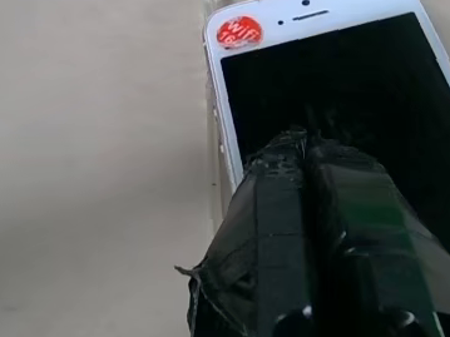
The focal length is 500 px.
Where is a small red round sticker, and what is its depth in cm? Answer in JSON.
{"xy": [237, 31], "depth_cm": 13.2}
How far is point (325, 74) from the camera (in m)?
0.125
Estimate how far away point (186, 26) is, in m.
0.145
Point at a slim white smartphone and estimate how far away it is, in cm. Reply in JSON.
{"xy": [340, 59], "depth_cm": 12.6}
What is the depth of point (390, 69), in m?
0.123
